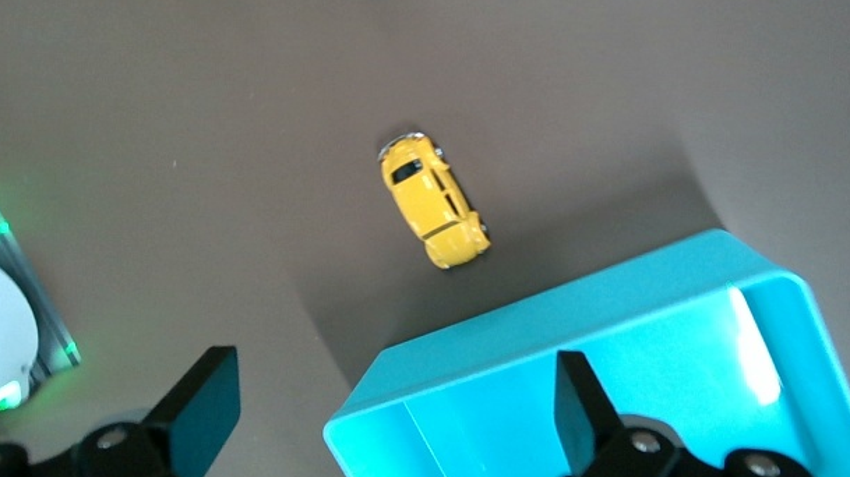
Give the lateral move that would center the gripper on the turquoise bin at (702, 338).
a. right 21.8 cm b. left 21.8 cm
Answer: a
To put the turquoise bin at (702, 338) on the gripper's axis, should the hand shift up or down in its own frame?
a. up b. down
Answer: b
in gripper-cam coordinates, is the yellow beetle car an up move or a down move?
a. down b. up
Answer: b
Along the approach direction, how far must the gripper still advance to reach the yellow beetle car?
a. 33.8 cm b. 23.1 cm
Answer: b
